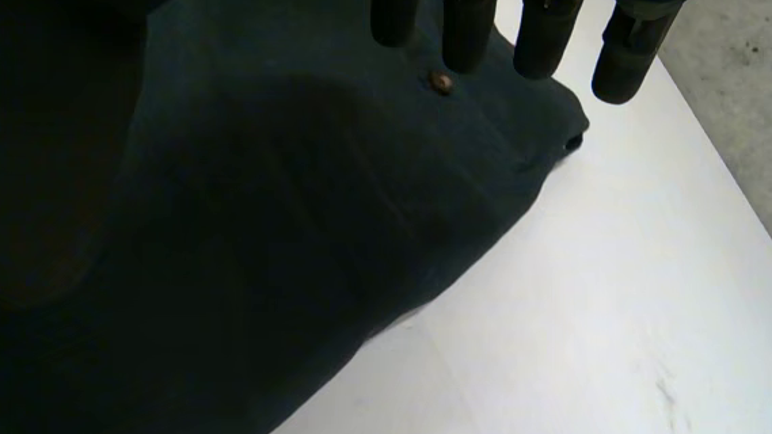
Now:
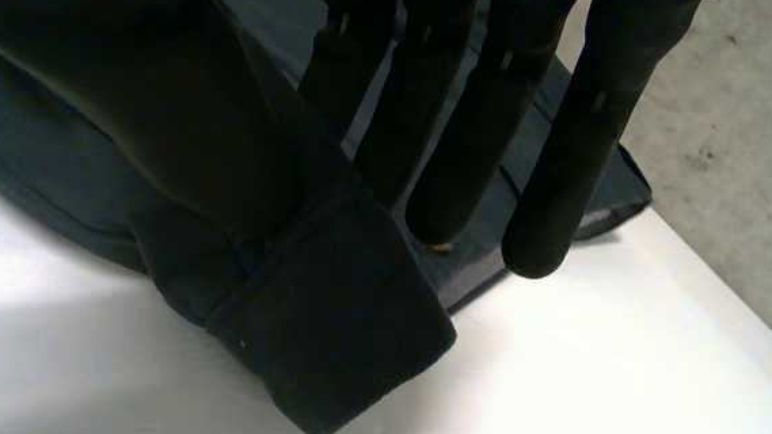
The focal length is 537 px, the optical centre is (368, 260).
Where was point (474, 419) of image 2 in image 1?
[473, 316]
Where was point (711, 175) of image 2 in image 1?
[751, 71]
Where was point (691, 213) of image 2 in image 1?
[720, 107]
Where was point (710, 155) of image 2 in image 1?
[755, 49]
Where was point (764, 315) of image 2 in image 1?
[761, 211]
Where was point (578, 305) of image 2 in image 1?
[575, 218]
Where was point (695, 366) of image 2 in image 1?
[666, 268]
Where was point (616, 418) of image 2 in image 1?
[582, 314]
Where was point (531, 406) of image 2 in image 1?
[517, 305]
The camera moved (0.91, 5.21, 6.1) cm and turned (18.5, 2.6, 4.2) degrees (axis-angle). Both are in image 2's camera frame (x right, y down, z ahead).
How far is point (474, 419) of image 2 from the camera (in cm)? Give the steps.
Match in image 1: (473, 316)
Lens distortion: small
Without the rotation = (473, 316) rotated by (-18.5, -2.6, -4.2) degrees = (467, 495)
Parallax in y = 495 − 419 = 76 px
Pixels from centre = 495 − 260 = 235 px
Depth = (focal length × move down − pixels from centre × move ahead) ÷ parallax = (537 × 5.21 − 235 × 6.1) ÷ 76 = (2797.77 − 1433.5) ÷ 76 = 1364.27 ÷ 76 = 18.0 cm
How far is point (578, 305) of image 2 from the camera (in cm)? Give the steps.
Match in image 1: (575, 218)
Lens distortion: small
Without the rotation = (575, 218) rotated by (-18.5, -2.6, -4.2) degrees = (554, 379)
Parallax in y = 379 − 305 = 74 px
Pixels from centre = 379 − 260 = 119 px
Depth = (focal length × move down − pixels from centre × move ahead) ÷ parallax = (537 × 5.21 − 119 × 6.1) ÷ 74 = (2797.77 − 725.9) ÷ 74 = 2071.87 ÷ 74 = 28.0 cm
